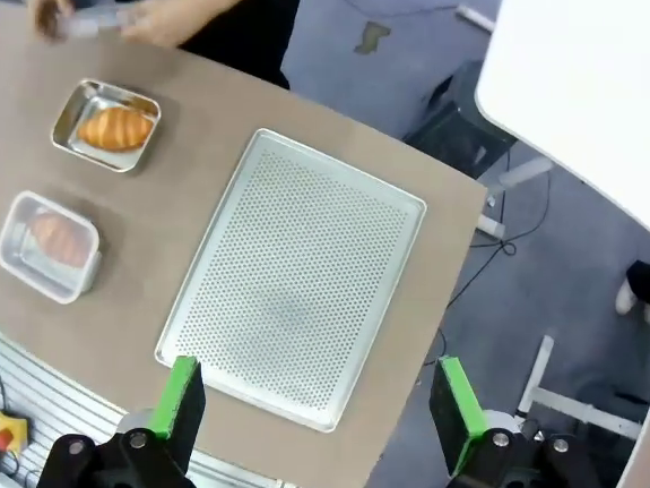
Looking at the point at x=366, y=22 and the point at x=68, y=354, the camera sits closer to the point at x=68, y=354.
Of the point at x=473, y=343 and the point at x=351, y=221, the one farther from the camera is the point at x=473, y=343.
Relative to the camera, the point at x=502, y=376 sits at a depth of 1.58 m.
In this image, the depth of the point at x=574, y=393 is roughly 1.61 m.
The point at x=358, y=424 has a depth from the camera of 0.62 m.
